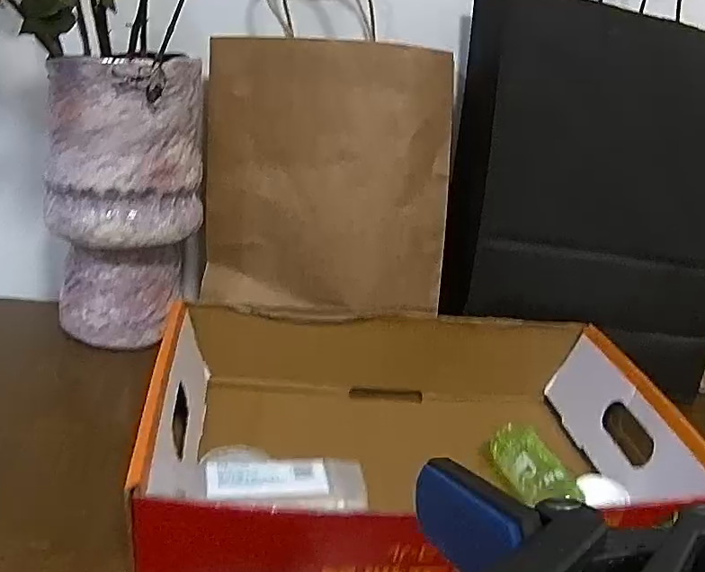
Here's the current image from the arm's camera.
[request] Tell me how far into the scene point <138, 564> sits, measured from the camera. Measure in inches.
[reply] 11.1 inches
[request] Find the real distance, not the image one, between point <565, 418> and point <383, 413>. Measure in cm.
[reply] 14.8 centimetres
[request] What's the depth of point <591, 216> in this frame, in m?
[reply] 0.523 metres
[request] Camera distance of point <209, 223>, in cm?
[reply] 57.2 centimetres
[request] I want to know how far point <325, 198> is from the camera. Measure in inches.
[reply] 21.6 inches
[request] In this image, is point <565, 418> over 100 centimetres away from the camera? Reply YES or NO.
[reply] NO
